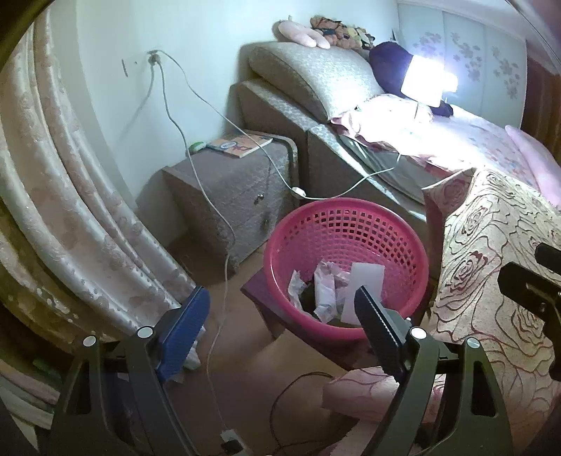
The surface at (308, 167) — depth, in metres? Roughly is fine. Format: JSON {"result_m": 0.90}
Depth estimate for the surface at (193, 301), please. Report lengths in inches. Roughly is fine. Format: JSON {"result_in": 4}
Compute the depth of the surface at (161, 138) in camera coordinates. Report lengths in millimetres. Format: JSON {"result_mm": 738}
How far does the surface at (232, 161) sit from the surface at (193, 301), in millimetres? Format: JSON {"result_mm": 728}
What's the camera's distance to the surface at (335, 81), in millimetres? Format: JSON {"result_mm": 819}
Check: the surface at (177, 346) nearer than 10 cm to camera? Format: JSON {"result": true}
